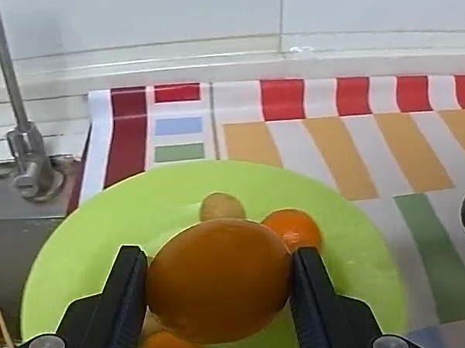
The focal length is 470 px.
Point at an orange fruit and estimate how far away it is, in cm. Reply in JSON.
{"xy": [216, 284], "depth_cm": 10.1}
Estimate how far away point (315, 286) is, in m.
0.097
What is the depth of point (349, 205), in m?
0.305
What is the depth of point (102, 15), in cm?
39.9
